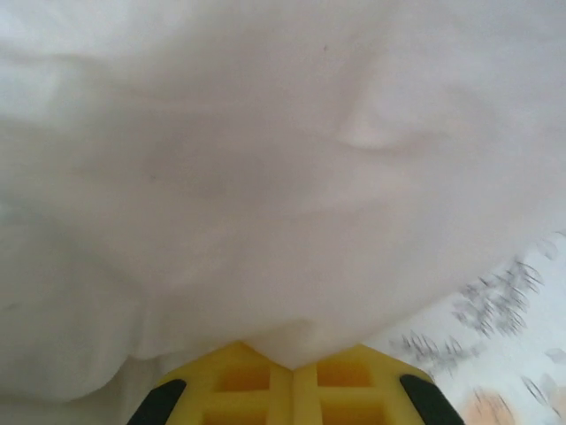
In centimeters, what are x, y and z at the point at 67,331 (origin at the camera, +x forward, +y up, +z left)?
(12.3, -4.3, 7.9)

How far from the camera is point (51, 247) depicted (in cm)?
13.1

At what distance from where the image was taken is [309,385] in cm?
6.2

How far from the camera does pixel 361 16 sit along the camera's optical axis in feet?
0.429

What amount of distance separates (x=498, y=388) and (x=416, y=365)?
0.026 metres

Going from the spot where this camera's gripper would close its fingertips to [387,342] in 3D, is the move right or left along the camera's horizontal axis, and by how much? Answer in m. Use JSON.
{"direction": "right", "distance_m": 0.034}

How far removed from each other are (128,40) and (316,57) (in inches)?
3.06

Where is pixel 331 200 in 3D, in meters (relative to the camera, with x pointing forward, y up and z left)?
(0.125, 0.005, -0.016)

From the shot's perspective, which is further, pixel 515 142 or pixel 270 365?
pixel 515 142

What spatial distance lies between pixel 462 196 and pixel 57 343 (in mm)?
152

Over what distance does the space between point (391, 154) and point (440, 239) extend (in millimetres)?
34

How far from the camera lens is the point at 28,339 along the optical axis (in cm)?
12.1

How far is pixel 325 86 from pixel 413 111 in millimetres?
34

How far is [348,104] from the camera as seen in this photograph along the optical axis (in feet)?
0.418

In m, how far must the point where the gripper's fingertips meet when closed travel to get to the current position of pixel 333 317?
0.028

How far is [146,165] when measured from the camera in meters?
0.135

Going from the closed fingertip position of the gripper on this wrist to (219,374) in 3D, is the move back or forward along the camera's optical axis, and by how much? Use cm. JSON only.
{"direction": "back", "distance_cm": 2.5}

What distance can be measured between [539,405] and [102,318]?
15.1 cm

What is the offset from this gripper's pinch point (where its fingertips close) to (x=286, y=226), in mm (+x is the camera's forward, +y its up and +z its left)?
(33, 30, 2)

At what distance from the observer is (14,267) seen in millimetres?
129

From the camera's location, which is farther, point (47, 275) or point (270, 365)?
point (47, 275)

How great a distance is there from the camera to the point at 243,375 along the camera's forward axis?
7.2cm

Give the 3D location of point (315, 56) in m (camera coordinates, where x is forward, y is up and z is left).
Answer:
(0.132, 0.060, -0.011)

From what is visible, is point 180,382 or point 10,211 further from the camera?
point 10,211

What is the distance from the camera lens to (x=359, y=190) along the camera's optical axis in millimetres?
124
